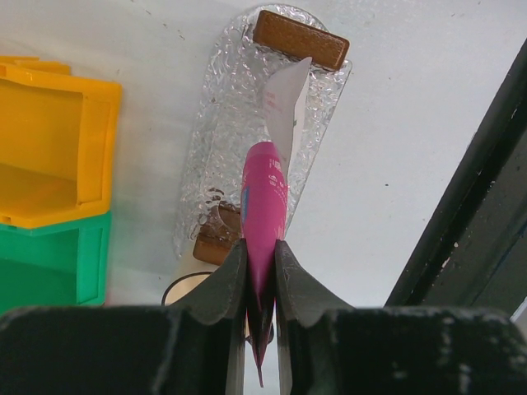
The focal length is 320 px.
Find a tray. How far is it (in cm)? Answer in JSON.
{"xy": [222, 123], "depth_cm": 29.6}
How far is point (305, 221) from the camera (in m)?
0.34
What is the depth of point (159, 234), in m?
0.35
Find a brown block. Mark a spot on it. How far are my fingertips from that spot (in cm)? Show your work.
Where the fingertips would meet: at (262, 238), depth: about 14.9 cm
Brown block: at (298, 39), depth: about 19.4 cm
Forward = object depth - fingertip depth = 19.4 - 14.9 = 4.5 cm
Right of the fingertips: about 2.1 cm
Down from the fingertips: about -11.5 cm
Total distance = sqrt(forward^2 + right^2 + down^2) = sqrt(4.5^2 + 2.1^2 + (-11.5)^2) = 12.5 cm
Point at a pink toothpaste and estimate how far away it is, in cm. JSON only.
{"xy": [263, 197], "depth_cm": 15.5}
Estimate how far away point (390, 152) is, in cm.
31.1
